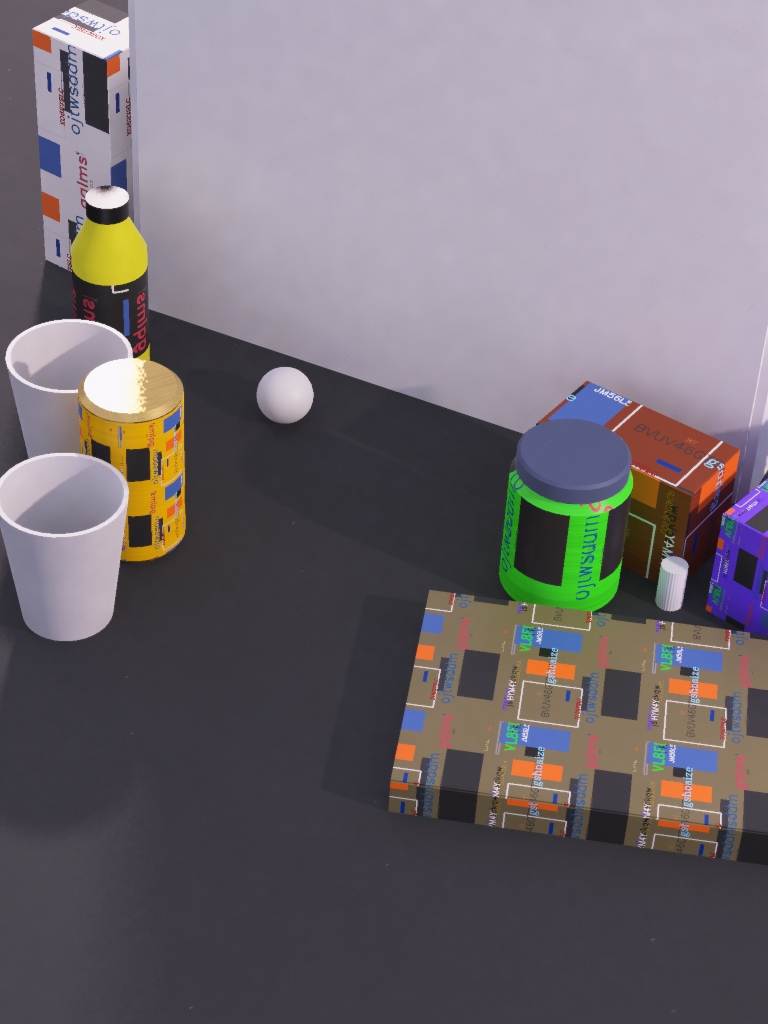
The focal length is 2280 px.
Tell me the distance from the viewpoint to the ball at pixel (284, 395). Use cm.
Answer:
158 centimeters from the camera.
How far is the cap at pixel (671, 583) from where the picture was taken in cm?
Answer:
Approximately 146 centimeters.
i need the depth for the jar at pixel (566, 515)
Use cm.
Answer:
Depth: 140 centimeters.
What's the range from the camera to the spot at pixel (504, 125) in cm?
Answer:
The spot at pixel (504, 125) sits about 147 centimeters away.
